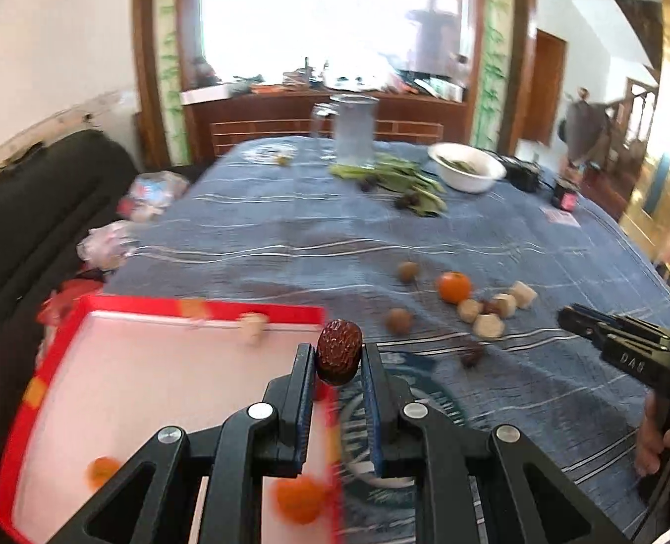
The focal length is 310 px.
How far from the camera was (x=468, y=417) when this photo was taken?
204mm

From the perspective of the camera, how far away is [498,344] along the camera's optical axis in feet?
0.852

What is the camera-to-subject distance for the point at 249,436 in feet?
0.214

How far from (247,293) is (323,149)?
0.456 metres

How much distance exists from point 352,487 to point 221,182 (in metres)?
0.518

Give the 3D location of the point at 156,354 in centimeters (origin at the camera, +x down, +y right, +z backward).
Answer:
(7.3, -16.0, -23.3)

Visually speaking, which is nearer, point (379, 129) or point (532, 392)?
point (532, 392)

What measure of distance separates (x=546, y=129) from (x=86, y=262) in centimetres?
522.7

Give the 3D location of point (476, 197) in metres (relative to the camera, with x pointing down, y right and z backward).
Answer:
(-0.133, 0.250, -0.490)

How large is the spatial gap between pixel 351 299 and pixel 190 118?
125.7 centimetres

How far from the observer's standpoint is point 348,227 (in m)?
0.399

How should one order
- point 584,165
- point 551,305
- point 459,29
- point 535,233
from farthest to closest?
point 584,165 > point 459,29 > point 535,233 > point 551,305

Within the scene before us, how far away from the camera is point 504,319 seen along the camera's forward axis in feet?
0.933

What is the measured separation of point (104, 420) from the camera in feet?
0.562

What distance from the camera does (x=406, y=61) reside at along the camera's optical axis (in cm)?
107.8

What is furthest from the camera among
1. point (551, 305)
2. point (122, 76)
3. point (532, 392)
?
point (122, 76)

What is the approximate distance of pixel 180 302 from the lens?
0.827 ft

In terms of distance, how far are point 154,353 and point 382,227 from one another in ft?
1.034

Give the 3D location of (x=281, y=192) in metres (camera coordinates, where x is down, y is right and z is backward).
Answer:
(-0.132, -0.089, -0.491)

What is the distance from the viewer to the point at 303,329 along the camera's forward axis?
26.8cm

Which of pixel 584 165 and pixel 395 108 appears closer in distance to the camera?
pixel 395 108

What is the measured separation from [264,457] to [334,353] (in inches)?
2.11

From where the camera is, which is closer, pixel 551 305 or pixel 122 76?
pixel 551 305
